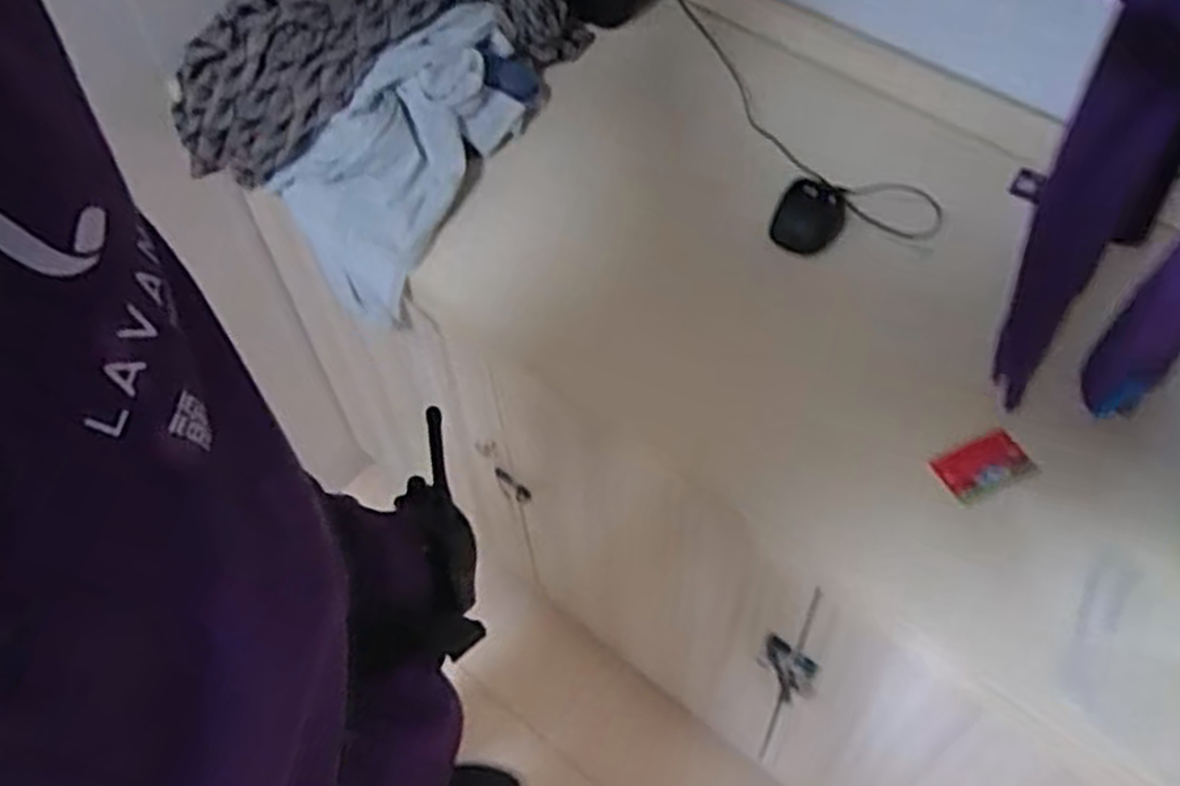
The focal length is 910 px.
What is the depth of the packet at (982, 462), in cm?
78.5
